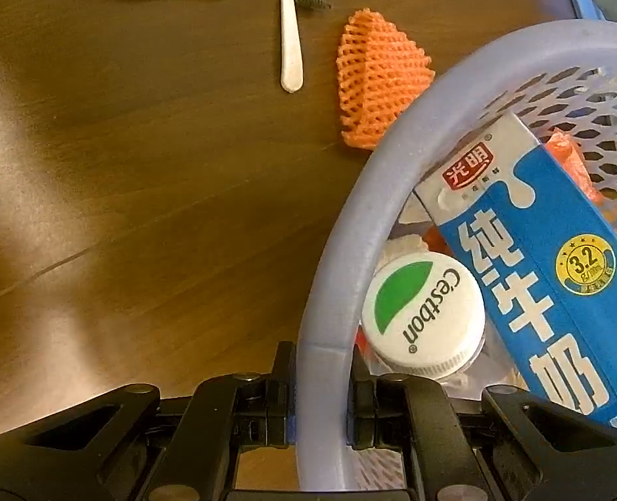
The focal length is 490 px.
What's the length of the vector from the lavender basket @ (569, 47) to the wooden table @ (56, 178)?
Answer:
Around 21.3 centimetres
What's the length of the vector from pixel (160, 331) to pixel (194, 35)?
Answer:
Around 16.0 centimetres
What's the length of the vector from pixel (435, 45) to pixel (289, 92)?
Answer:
Around 16.5 centimetres
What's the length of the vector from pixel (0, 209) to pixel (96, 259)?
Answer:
Around 5.3 centimetres
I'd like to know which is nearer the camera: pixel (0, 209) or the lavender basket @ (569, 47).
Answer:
The lavender basket @ (569, 47)
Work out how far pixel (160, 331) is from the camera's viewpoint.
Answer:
Around 24.0 centimetres
